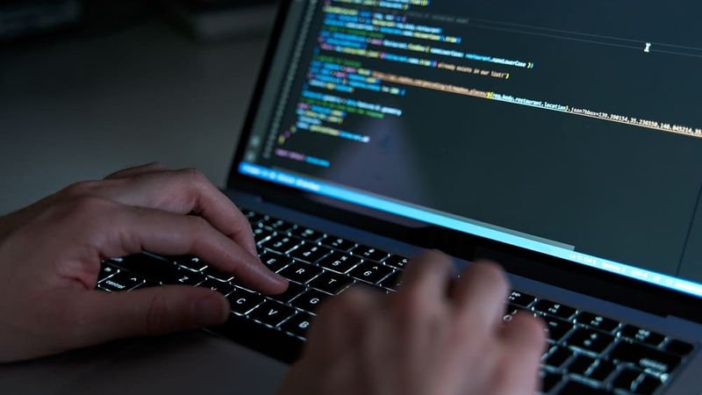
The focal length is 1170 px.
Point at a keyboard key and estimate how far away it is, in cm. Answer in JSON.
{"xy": [645, 357], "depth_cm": 46.1}
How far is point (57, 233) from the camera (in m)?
0.479
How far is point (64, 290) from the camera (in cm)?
47.4
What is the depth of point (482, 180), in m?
0.558
